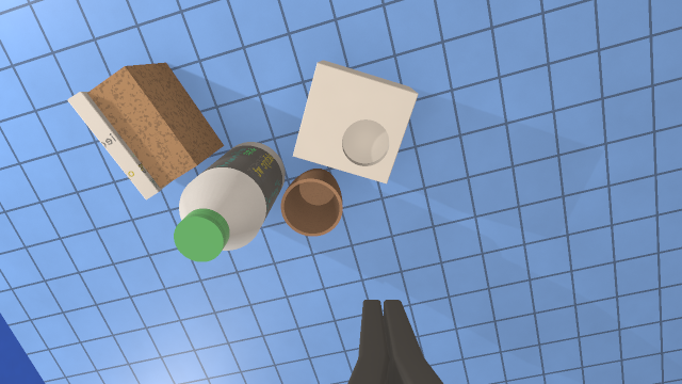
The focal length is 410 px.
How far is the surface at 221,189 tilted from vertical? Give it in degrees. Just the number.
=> 30
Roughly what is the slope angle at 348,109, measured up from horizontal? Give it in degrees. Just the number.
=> 0
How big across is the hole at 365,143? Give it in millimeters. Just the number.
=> 35
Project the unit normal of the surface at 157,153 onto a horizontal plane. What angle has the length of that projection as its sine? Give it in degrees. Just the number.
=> 0
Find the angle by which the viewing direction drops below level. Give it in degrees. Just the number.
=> 70
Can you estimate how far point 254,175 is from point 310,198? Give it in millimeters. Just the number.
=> 89
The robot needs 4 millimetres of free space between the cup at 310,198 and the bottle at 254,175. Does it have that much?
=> yep
